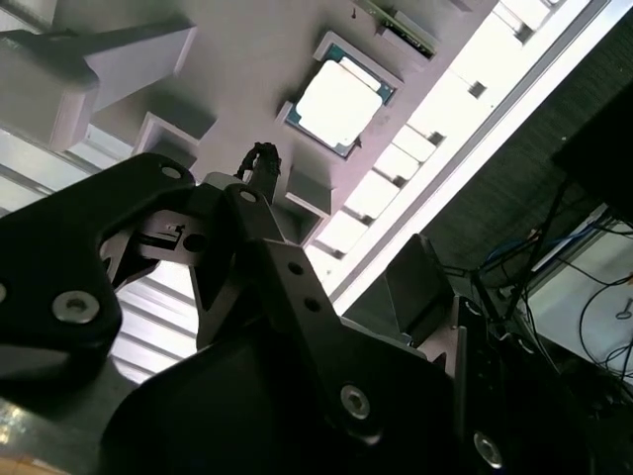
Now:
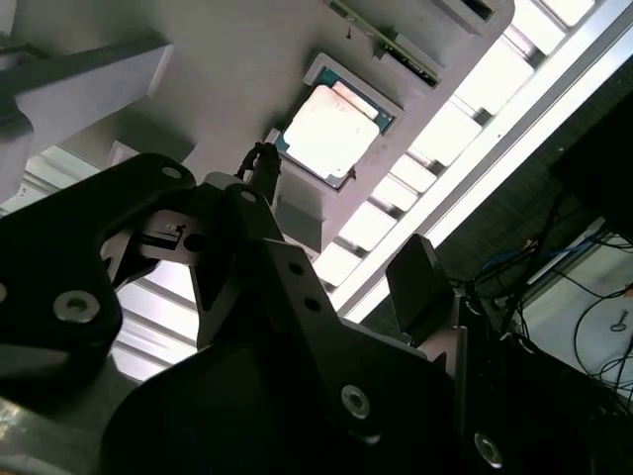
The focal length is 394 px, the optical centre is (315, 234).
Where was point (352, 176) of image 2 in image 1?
[358, 145]
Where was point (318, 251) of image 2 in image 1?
[329, 216]
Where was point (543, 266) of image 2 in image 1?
[547, 253]
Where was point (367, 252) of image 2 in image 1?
[373, 220]
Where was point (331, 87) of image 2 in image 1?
[339, 62]
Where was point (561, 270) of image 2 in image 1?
[565, 258]
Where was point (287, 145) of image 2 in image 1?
[299, 117]
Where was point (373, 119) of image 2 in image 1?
[376, 91]
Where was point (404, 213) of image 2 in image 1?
[406, 181]
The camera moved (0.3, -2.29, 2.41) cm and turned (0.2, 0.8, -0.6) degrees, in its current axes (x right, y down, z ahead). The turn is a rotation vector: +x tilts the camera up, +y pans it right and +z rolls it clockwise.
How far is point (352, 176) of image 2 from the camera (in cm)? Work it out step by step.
In image 1: (358, 145)
Lens distortion: small
With the camera's turn undone = (358, 145) rotated by (-0.2, -0.8, 0.6) degrees = (353, 147)
Disparity in y = 147 - 176 = -29 px
Pixels from centre = 147 - 234 = -87 px
Depth = (focal length * move down - pixels from centre * move ahead) / disparity = (394 * (-2.29) - (-87) * 2.41) / (-29) = (-902.26 - (-209.67)) / (-29) = -692.59 / (-29) = 23.9 cm
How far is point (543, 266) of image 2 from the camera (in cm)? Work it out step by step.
In image 1: (547, 253)
Lens distortion: small
With the camera's turn undone = (547, 253) rotated by (-0.2, -0.8, 0.6) degrees = (539, 257)
Disparity in y = 257 - 266 = -9 px, too small to triangulate
Depth by eye ~ 102.6 cm
